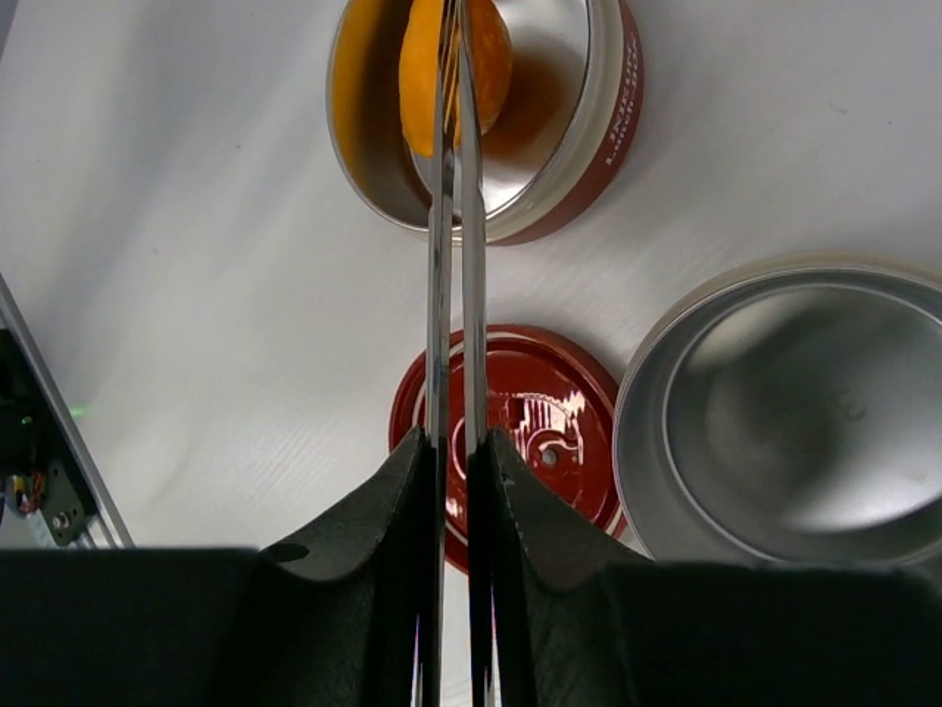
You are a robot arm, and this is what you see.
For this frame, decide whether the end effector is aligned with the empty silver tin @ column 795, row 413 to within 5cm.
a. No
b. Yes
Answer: a
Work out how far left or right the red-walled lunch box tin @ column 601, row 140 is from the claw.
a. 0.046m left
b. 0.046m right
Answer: b
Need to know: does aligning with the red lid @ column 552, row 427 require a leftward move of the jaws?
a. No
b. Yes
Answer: a
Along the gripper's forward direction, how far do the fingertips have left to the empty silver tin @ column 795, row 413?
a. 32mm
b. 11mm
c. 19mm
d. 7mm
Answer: a
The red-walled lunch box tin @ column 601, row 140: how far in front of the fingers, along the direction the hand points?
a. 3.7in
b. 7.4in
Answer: a
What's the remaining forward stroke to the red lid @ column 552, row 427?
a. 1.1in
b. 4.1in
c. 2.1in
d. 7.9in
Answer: c
